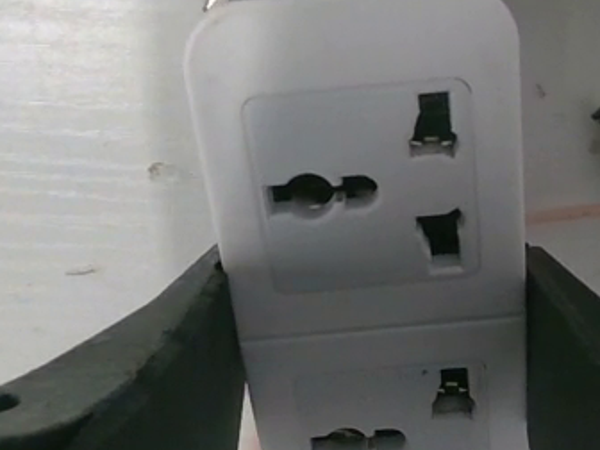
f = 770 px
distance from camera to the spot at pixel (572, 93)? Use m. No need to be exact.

Roughly 0.14 m from the viewpoint.

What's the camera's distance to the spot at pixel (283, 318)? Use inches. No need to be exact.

5 in from the camera.

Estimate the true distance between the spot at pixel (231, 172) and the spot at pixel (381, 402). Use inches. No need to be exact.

They're about 2 in apart.

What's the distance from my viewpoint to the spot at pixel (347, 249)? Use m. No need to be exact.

0.11 m, roughly.

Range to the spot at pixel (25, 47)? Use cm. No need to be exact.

Depth: 15 cm.

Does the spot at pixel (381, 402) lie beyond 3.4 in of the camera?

Yep

